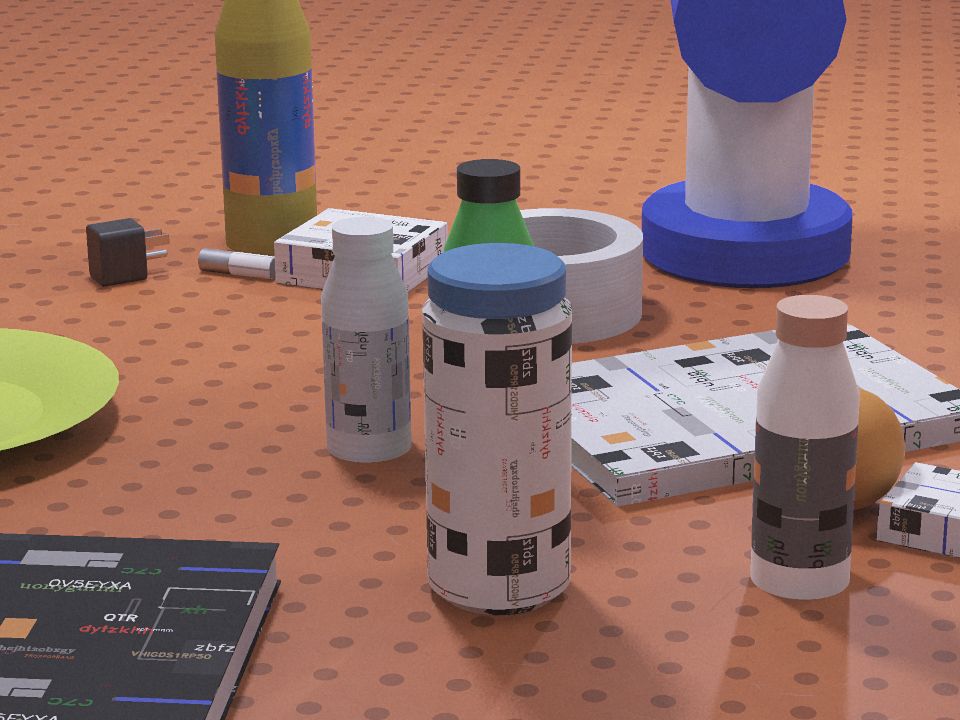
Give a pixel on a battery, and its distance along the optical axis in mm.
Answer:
(237, 263), 1379 mm

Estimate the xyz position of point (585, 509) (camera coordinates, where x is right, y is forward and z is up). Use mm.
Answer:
(50, 1062, -71)

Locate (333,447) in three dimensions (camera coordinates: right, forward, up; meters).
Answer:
(-0.074, 1.123, -0.044)

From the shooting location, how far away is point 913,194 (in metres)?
1.534

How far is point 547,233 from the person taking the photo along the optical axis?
1.340 m

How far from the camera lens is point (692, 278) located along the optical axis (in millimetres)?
1363

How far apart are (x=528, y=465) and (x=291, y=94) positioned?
524 mm

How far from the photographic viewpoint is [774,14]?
130.2cm

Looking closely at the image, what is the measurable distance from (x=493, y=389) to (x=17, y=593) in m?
0.221

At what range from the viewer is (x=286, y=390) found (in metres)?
1.208

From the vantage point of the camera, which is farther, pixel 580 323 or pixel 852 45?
pixel 852 45

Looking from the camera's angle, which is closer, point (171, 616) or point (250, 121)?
point (171, 616)

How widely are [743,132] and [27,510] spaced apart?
0.512 meters

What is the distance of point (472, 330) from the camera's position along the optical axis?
0.911 meters

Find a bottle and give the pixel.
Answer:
[366, 345]

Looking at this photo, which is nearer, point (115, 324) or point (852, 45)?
point (115, 324)

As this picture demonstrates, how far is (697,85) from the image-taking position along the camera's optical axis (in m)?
1.356

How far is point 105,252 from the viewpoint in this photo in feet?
4.463

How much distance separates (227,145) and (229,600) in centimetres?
53.3
